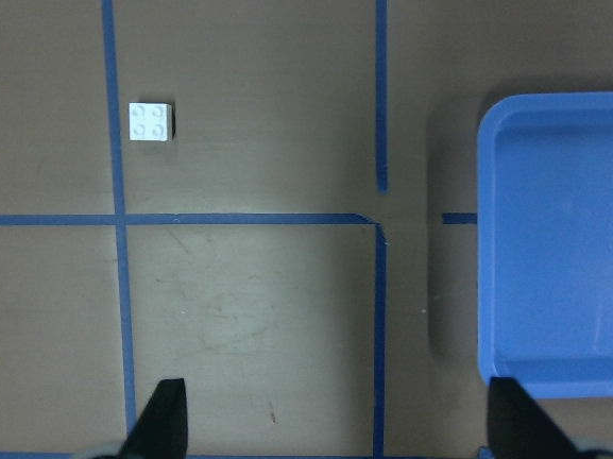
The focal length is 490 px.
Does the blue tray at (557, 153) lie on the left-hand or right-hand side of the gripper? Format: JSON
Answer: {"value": "right"}
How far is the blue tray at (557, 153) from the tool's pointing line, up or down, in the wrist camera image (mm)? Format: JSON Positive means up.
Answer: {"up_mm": 72}
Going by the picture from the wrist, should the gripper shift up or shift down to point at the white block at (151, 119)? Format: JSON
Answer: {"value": "up"}
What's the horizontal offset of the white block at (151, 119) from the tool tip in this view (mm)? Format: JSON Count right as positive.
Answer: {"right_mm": -147}
